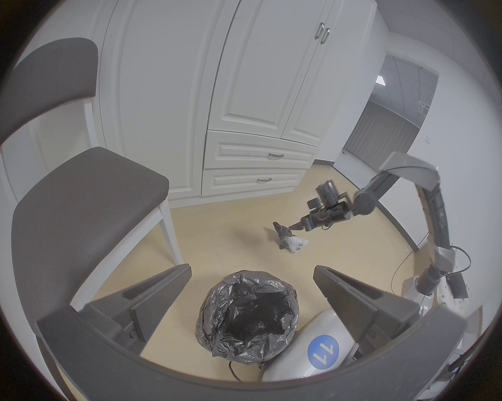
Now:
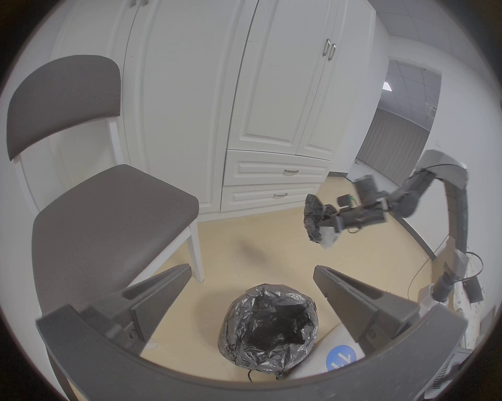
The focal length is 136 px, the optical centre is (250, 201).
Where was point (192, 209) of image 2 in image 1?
[161, 190]
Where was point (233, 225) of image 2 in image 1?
[215, 210]
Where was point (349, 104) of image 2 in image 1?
[339, 91]
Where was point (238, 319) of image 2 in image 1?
[214, 308]
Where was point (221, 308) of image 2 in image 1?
[201, 295]
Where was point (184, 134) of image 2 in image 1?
[162, 113]
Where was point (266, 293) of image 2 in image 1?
[244, 280]
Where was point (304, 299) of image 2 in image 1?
[284, 287]
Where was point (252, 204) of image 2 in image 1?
[235, 189]
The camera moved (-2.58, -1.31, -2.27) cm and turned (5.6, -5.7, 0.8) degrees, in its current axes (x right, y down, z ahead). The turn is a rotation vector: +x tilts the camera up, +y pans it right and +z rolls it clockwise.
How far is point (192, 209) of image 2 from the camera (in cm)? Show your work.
In image 1: (161, 190)
Lens distortion: too large to triangulate
Estimated depth ≈ 26.0 cm
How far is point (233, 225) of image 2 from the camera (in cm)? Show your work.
In image 1: (215, 210)
Lens distortion: small
Without the rotation = (215, 210) rotated by (-5.6, 5.7, -0.8) degrees = (229, 224)
Parallax in x = 229 - 233 = -4 px, too small to triangulate
Estimated depth ≈ 82.3 cm
